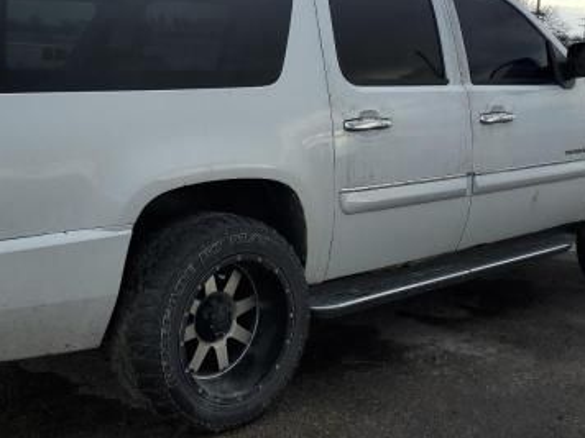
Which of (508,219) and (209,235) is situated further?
(508,219)

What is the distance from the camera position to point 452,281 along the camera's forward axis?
14.4 feet

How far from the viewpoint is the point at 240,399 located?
3547mm

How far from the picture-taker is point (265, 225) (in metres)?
3.62

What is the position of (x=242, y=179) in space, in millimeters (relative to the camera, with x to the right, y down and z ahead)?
(-204, -161, 3513)

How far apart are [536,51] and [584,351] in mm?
1666

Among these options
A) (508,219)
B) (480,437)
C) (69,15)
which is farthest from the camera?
(508,219)

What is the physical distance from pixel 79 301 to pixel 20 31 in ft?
3.14

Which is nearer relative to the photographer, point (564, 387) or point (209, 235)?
point (209, 235)

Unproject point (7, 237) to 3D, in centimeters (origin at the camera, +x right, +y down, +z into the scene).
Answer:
(-94, 6, 282)

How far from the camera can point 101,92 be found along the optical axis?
3.00 meters

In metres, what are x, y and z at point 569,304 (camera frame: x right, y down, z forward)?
(1.72, 0.53, 5.61)

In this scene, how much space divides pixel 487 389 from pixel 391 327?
964 mm

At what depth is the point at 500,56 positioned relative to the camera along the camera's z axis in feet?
15.6

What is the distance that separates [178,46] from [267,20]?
0.48 metres

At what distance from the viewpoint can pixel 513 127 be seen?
4.68 m

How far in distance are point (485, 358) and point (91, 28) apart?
8.73ft

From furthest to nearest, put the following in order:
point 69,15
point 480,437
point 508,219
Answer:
point 508,219 → point 480,437 → point 69,15

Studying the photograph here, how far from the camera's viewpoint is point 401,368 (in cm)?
436

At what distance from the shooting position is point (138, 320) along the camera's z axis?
3.18 meters

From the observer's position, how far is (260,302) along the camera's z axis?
145 inches

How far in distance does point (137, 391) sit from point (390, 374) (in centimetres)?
145

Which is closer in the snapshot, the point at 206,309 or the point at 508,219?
the point at 206,309
